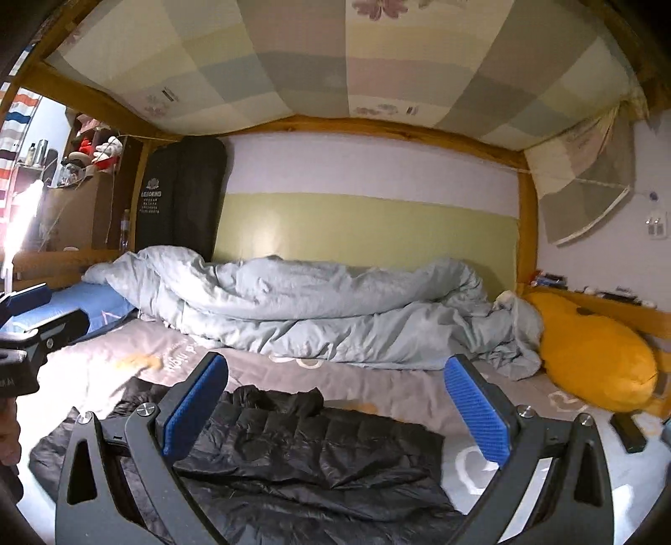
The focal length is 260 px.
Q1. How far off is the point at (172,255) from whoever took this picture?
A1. 32.1 inches, roughly.

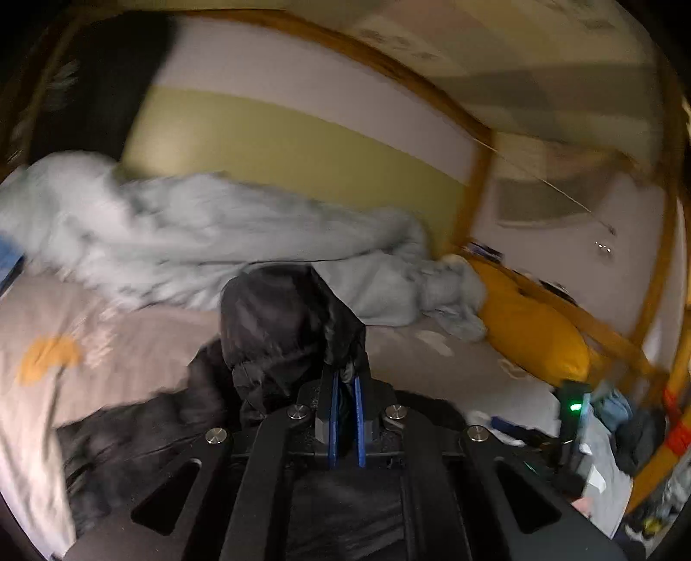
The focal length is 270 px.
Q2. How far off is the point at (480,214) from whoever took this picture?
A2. 49.1 inches, roughly.

